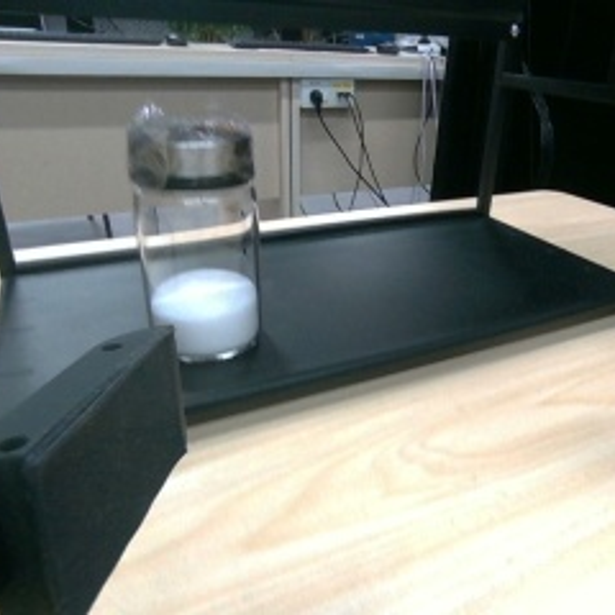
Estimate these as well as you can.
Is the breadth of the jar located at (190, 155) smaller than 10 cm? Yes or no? yes
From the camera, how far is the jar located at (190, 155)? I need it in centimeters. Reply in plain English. The distance between the lens and the jar located at (190, 155) is 23.4 cm.
